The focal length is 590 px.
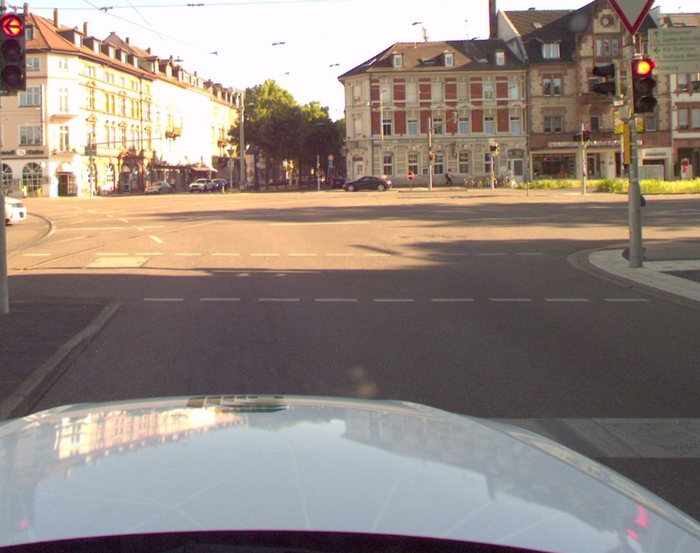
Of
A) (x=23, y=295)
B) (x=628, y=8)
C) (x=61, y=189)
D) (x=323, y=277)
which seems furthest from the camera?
(x=61, y=189)

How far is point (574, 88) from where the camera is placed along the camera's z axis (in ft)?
199

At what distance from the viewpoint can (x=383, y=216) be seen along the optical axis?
19.6 m

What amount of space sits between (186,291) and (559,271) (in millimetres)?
5634

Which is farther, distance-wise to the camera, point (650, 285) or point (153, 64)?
point (153, 64)

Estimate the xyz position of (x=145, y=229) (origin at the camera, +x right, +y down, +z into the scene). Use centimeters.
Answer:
(-534, -115, 1480)

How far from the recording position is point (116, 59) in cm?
6213

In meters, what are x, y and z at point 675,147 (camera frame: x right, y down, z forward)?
(30.49, -12.83, 63.34)

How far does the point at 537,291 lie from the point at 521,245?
474 cm

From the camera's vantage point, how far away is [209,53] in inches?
723

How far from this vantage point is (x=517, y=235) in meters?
14.4

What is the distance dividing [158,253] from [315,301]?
4.60 meters

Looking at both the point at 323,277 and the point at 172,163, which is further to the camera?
the point at 172,163

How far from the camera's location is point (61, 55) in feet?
168

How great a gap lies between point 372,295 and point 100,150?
193 feet

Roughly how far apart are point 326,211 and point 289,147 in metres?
53.4

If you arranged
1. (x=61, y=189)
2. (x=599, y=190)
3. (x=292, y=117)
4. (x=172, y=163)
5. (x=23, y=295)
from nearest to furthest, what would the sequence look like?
(x=23, y=295), (x=599, y=190), (x=61, y=189), (x=292, y=117), (x=172, y=163)

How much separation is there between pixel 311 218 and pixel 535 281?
35.5 ft

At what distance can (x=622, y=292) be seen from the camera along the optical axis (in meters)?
8.38

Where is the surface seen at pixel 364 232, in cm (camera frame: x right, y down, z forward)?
(27, -106, 1465)

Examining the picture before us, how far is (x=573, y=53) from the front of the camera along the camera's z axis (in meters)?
60.4

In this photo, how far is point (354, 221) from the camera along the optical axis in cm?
1761

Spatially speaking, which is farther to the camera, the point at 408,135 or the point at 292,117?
the point at 292,117
